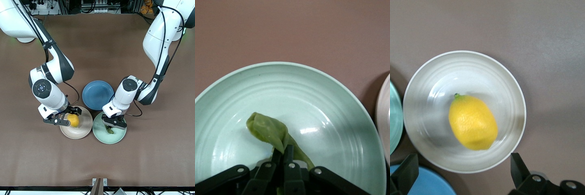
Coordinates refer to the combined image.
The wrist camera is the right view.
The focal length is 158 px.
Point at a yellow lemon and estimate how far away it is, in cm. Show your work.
Position in the image: (473, 122)
Opposite edges: (448, 116), (497, 129)
Span in pixels = sqrt((497 - 448)^2 + (129 - 116)^2) = 51 px
Actual span ≈ 7.1 cm
Distance = focal length * actual span / span in pixels = 158 * 7.1 / 51 = 22.0 cm
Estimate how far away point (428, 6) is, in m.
0.26
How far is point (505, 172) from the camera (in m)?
0.28
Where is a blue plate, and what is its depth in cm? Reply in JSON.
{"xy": [427, 184], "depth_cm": 28.8}
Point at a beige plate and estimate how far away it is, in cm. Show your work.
Position in the image: (425, 122)
Opposite edges: (460, 51), (469, 173)
Span in pixels = sqrt((469 - 460)^2 + (173 - 51)^2) = 122 px
Actual span ≈ 19.7 cm
Distance = focal length * actual span / span in pixels = 158 * 19.7 / 122 = 25.5 cm
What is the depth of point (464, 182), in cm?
29.0
